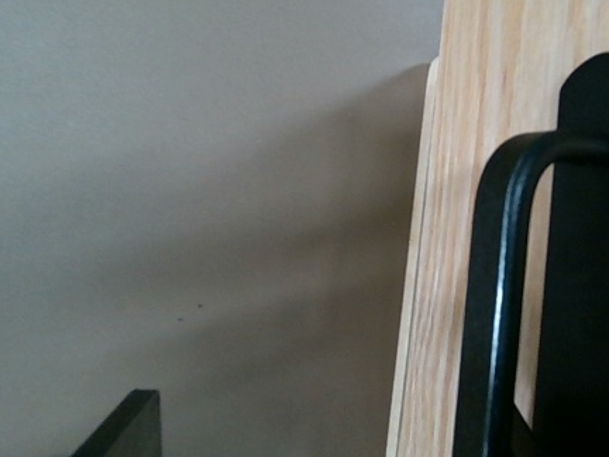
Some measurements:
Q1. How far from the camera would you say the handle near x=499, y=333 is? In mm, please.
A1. 118 mm

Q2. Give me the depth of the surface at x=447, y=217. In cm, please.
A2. 20.3 cm

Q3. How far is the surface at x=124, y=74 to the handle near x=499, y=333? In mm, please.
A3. 271 mm

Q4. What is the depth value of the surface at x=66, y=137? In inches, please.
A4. 12.4 in

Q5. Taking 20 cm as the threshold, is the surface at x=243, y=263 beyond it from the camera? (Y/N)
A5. Y

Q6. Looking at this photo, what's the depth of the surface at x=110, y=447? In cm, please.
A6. 12.6 cm

